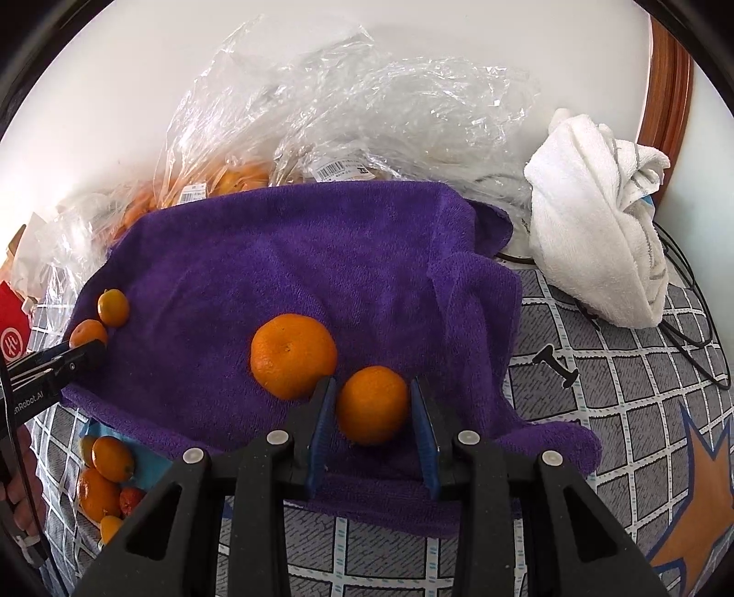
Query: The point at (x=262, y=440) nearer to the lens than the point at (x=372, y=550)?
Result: yes
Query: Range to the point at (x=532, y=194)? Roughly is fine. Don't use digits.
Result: twenty centimetres
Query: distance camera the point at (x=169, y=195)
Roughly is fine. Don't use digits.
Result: twenty-seven centimetres
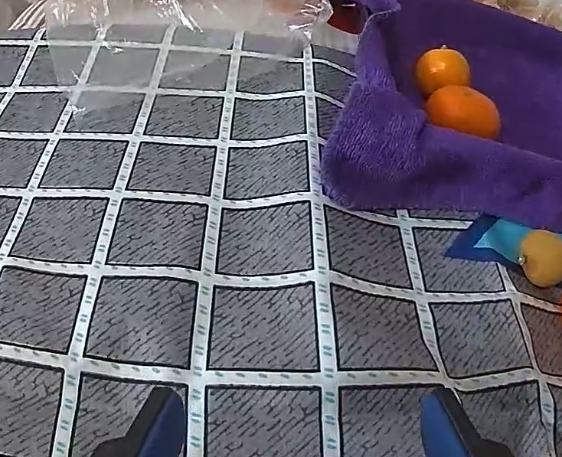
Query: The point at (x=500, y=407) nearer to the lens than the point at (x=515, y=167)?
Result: yes
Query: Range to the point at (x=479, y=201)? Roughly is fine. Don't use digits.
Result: twenty-one centimetres
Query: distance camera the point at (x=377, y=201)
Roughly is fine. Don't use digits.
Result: twenty centimetres
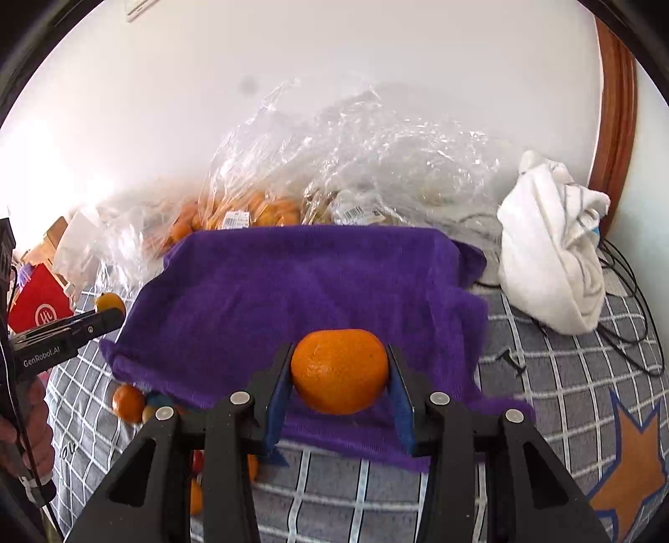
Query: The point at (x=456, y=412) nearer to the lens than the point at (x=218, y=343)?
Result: yes
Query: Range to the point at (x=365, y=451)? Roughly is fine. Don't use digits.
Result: fourteen centimetres
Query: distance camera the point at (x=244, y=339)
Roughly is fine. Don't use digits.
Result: twenty-three centimetres
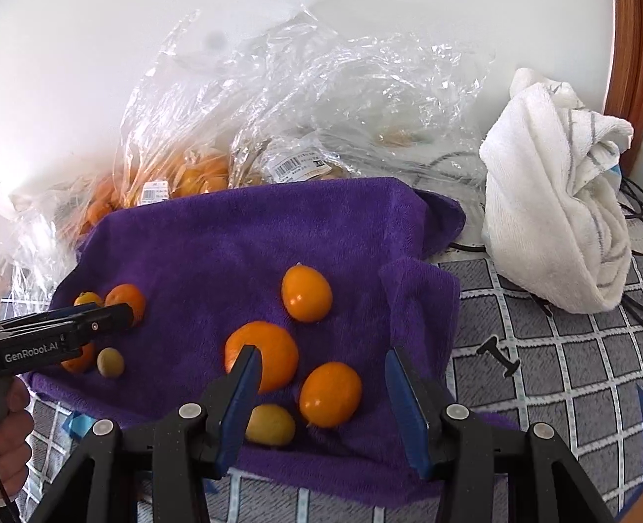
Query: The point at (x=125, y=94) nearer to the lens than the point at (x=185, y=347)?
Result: no
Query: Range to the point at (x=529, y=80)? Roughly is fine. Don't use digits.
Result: twenty-five centimetres
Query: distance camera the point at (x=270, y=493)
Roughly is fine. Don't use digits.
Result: fourteen centimetres
